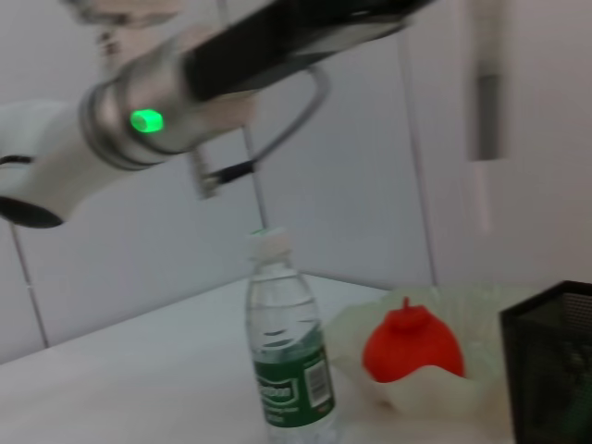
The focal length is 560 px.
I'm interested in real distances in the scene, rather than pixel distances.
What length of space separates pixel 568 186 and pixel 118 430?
49.0 cm

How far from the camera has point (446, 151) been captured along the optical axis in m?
0.638

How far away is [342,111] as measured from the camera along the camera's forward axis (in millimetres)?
771

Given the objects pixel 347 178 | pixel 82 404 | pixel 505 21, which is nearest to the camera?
pixel 505 21

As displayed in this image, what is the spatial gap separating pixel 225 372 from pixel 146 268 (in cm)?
36.0

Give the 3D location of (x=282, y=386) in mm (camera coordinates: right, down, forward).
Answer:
(-15, 122, 421)

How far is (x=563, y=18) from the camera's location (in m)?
0.498

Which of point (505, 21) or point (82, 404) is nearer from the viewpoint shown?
point (505, 21)

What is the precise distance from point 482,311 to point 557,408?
223 millimetres

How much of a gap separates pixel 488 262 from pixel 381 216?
0.579 feet

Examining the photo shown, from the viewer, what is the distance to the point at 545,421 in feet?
1.166

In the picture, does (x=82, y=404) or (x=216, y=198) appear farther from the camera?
(x=216, y=198)

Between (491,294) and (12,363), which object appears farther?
(12,363)

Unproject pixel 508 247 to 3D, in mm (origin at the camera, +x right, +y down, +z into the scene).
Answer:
(223, 26, 610)

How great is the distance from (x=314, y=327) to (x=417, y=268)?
0.344 m

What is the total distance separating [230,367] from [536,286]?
1.141 feet

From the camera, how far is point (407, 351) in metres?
0.474

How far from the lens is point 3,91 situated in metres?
0.799

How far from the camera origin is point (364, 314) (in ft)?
1.889

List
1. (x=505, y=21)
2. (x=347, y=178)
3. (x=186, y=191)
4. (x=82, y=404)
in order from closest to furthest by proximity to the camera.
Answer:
(x=505, y=21)
(x=82, y=404)
(x=347, y=178)
(x=186, y=191)

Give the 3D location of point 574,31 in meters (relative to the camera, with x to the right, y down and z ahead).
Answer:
(0.237, -0.167, 0.493)

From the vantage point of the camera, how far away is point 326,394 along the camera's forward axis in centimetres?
43.5

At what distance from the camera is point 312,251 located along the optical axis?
94.1 centimetres
